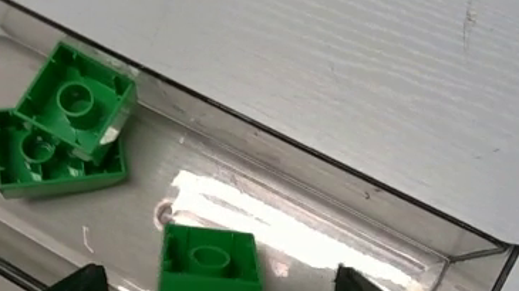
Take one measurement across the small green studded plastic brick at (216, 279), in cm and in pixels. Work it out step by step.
True span ≈ 3.3 cm
Endpoints: (161, 274), (261, 284)
Span in the image = sqrt((261 - 161)^2 + (284 - 274)^2) = 100 px
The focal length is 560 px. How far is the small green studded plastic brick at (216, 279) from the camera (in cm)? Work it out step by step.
Depth = focal length * true span / span in the image = 560 * 3.3 / 100 = 18.5 cm
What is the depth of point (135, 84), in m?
0.20
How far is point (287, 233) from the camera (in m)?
0.23
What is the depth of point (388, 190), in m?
0.17
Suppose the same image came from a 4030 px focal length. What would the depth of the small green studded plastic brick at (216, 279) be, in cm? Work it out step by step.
Depth = focal length * true span / span in the image = 4030 * 3.3 / 100 = 133.0 cm
